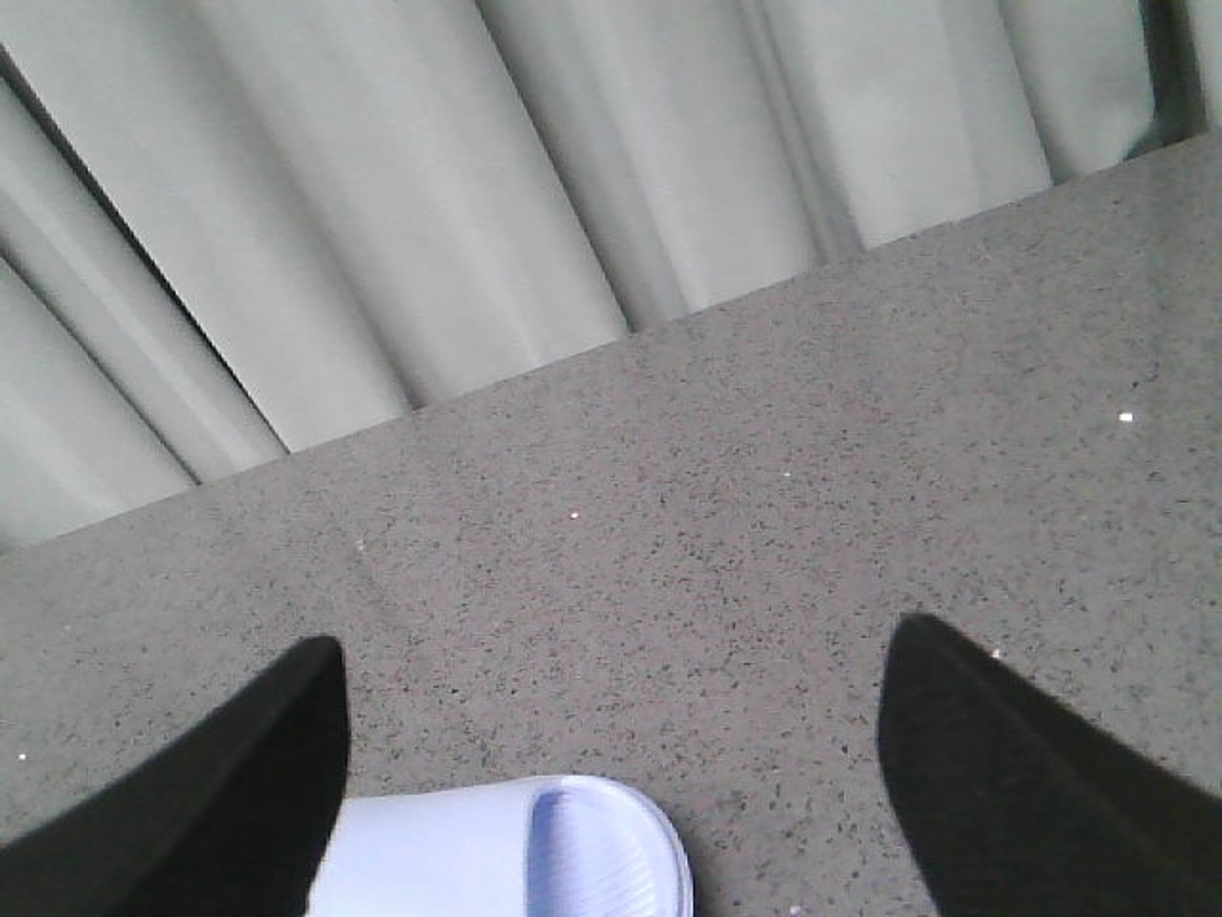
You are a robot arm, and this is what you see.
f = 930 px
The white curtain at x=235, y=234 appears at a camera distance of 58.9 cm.
